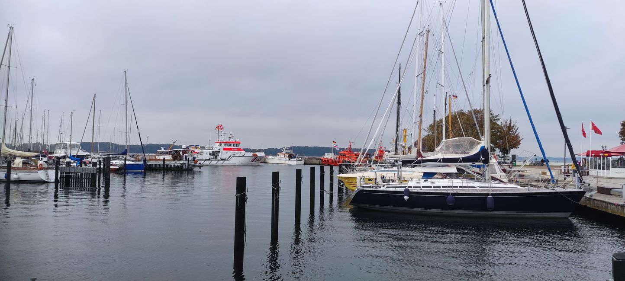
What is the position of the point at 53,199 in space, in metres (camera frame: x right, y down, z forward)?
(-16.16, 3.72, 23.17)

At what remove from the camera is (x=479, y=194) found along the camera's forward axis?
1742 centimetres

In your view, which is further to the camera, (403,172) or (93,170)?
(93,170)

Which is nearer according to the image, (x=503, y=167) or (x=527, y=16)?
(x=527, y=16)

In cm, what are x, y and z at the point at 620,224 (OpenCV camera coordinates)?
(1356, 370, 1631)

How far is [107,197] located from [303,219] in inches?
610

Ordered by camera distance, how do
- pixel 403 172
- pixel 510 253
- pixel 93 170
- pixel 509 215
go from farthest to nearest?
pixel 93 170, pixel 403 172, pixel 509 215, pixel 510 253

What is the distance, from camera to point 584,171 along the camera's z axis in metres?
30.8

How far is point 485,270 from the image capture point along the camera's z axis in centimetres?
1055

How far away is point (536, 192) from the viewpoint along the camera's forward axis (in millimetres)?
16766

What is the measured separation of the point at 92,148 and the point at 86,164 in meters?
6.43

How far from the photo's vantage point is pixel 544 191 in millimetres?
16719

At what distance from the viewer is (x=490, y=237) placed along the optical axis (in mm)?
14438

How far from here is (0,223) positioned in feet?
51.3

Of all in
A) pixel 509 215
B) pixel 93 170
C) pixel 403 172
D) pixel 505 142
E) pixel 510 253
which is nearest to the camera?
pixel 510 253

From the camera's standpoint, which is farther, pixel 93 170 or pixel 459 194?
pixel 93 170

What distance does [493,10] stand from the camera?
20797 millimetres

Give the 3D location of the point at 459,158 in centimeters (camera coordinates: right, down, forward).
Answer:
(734, 88, 1853)

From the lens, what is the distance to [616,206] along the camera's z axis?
50.2 ft

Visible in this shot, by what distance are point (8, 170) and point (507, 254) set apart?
27220 millimetres

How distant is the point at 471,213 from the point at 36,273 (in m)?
16.9

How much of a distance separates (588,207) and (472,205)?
636 centimetres

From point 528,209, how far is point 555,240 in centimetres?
325
